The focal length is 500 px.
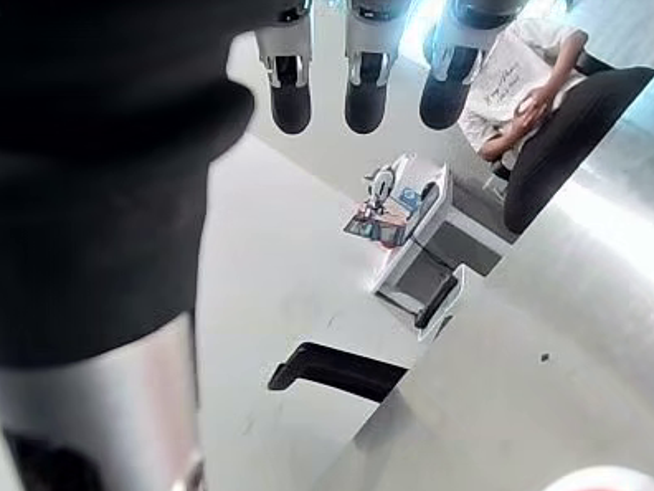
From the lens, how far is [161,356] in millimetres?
68

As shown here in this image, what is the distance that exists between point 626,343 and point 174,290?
10.79 inches

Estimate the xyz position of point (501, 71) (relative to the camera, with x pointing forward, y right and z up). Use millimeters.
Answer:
(1586, 550, 551)

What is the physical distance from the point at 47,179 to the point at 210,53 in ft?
0.07

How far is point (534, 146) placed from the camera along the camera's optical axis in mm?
1513

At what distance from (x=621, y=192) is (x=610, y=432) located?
0.663 ft

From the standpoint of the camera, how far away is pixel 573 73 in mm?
1529

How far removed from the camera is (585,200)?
1.385 feet

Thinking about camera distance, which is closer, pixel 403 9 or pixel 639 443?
pixel 403 9

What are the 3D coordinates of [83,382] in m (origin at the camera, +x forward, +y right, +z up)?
(0.063, -0.031, -0.017)

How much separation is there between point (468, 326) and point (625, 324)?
0.21 metres

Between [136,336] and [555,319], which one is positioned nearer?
[136,336]

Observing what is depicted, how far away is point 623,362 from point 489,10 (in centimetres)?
22.3

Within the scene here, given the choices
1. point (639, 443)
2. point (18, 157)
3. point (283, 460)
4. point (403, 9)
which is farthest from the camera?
point (283, 460)

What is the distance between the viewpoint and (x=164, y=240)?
0.201 feet

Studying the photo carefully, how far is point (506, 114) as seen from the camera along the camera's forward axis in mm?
1613

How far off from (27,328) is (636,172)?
1.366 feet

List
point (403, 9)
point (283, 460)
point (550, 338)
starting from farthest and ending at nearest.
point (283, 460) > point (550, 338) > point (403, 9)

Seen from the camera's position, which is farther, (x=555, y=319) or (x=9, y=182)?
(x=555, y=319)

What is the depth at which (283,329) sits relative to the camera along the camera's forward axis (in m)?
1.28

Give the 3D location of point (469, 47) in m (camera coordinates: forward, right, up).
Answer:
(0.142, 0.041, 0.057)

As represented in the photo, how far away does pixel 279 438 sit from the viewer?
103.4cm

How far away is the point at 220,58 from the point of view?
0.06 metres
